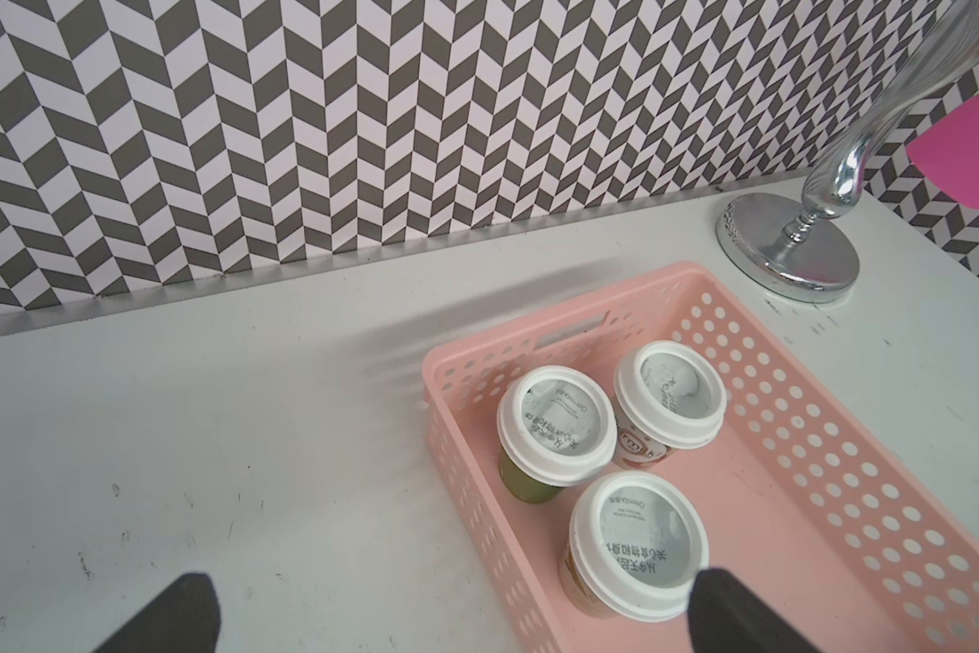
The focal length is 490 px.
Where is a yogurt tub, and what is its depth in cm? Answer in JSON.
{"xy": [556, 422], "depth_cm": 31.1}
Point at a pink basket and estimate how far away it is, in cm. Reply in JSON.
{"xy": [831, 533], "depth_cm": 35.1}
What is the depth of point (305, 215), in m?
0.447
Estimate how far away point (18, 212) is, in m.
0.351
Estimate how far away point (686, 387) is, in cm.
33.7
